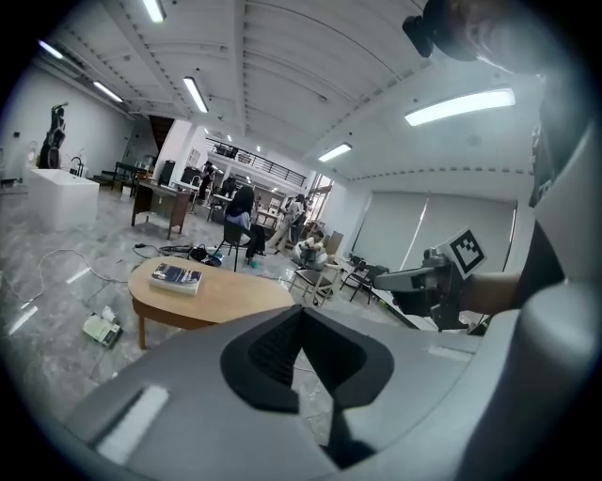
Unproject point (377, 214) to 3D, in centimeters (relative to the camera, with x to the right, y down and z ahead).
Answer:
(218.7, -64.1, 371.2)

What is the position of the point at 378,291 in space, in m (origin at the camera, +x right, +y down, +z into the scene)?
(1.729, 1.209, 2.802)

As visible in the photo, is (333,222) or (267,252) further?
(333,222)

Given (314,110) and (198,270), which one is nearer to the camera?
(198,270)

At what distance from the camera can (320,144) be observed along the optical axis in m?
3.106

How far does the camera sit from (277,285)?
109.3 centimetres

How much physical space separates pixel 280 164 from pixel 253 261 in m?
4.548

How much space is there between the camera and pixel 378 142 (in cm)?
225.8

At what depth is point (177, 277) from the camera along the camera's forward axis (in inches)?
24.06

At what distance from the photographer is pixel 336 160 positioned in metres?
3.800

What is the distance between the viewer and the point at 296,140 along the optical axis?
341.2 cm

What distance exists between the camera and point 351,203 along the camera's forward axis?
4577 mm

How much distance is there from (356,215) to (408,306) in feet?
14.296

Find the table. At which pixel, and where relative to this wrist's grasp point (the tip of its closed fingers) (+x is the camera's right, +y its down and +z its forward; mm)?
(212, 294), offset (-499, 267, 577)

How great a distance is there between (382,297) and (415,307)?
3135 mm

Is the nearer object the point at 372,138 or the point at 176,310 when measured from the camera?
the point at 176,310

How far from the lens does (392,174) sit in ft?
10.395

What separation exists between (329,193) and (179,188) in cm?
514.9
